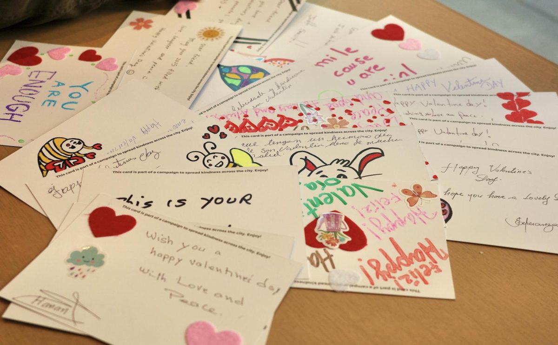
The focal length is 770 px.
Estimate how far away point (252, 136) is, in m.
0.54
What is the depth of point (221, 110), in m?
0.57
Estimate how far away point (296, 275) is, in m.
0.46
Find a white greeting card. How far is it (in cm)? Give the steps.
Pixel: (211, 198)
Edges: (83, 180), (298, 210)
Span in pixels = √((298 − 83)² + (210 − 180)²) = 217 px
Actual span ≈ 14.0 cm
Distance = focal length × actual span ÷ span in pixels = 770 × 14.0 ÷ 217 = 49.7 cm
